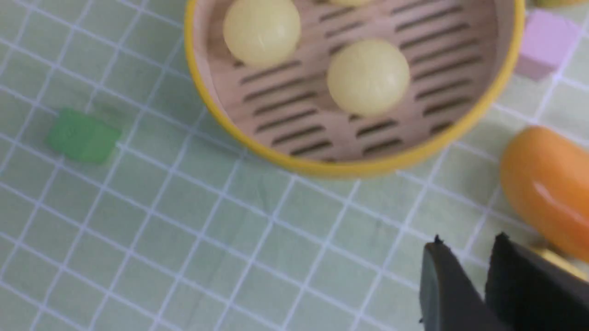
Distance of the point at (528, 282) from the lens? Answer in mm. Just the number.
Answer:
89
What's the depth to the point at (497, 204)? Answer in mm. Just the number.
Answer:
318
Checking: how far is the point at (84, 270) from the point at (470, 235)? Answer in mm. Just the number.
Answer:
323
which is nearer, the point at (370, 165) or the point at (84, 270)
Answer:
point at (370, 165)
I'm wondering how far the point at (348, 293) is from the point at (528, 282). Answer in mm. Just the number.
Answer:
252
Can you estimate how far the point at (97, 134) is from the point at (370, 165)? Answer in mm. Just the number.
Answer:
223
